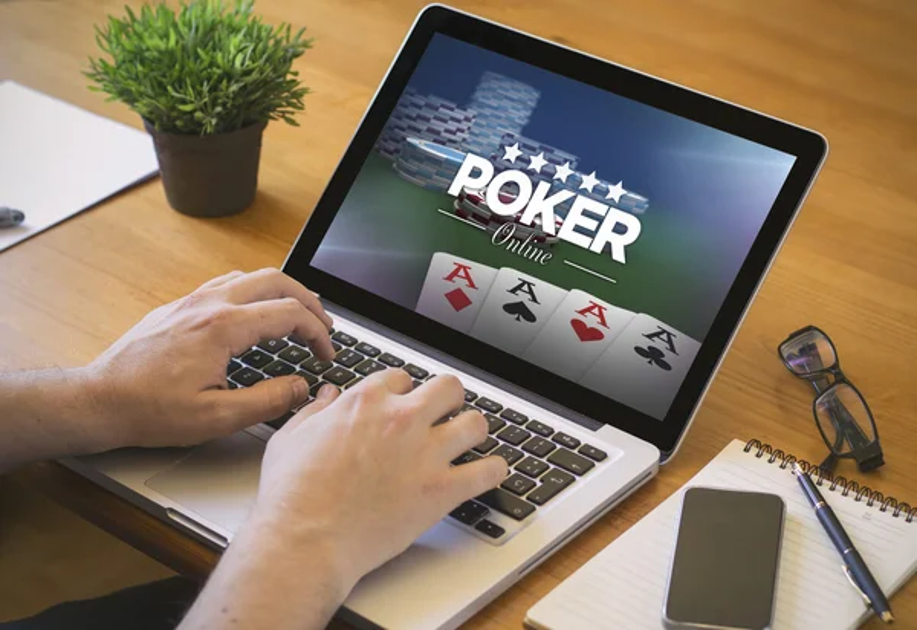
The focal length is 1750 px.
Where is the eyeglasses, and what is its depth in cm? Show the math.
Location: (833, 399)
Edges: (797, 331), (870, 470)
Span in pixels = sqrt((870 - 797)^2 + (470 - 331)^2) = 157 px
Real span ≈ 12.3 cm
Distance = focal length * real span / span in pixels = 1750 * 12.3 / 157 = 137.1 cm
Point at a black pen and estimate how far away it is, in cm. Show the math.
Location: (845, 549)
Edges: (793, 462), (890, 623)
Span in pixels = sqrt((890 - 793)^2 + (623 - 462)^2) = 188 px
Real span ≈ 12.9 cm
Distance = focal length * real span / span in pixels = 1750 * 12.9 / 188 = 120.1 cm
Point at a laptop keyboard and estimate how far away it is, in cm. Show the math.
Location: (505, 433)
Edges: (260, 344), (572, 485)
Span in pixels = sqrt((572 - 260)^2 + (485 - 344)^2) = 342 px
Real span ≈ 24.9 cm
Distance = focal length * real span / span in pixels = 1750 * 24.9 / 342 = 127.4 cm
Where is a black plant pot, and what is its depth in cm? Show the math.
Location: (210, 170)
Edges: (159, 170), (257, 170)
Span in pixels = 257 - 159 = 98 px
Real span ≈ 8.5 cm
Distance = focal length * real span / span in pixels = 1750 * 8.5 / 98 = 151.8 cm
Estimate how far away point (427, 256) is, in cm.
139.1
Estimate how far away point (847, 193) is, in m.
1.651
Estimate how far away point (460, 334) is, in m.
1.370
